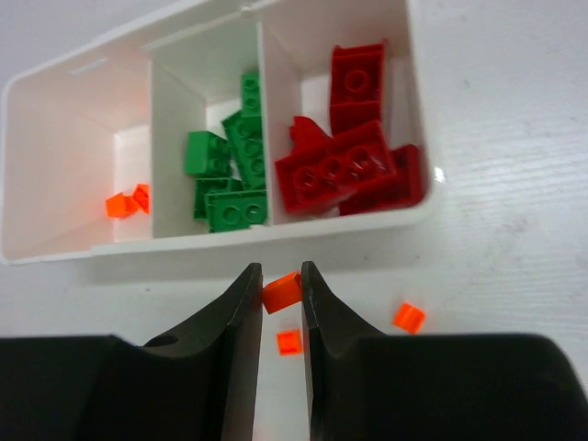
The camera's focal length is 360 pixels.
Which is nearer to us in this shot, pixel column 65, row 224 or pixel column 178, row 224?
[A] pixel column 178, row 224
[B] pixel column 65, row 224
[A]
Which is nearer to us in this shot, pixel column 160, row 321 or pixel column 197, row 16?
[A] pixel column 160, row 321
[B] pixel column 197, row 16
[B]
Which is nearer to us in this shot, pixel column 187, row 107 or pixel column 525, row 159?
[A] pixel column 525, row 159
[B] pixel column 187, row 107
[A]
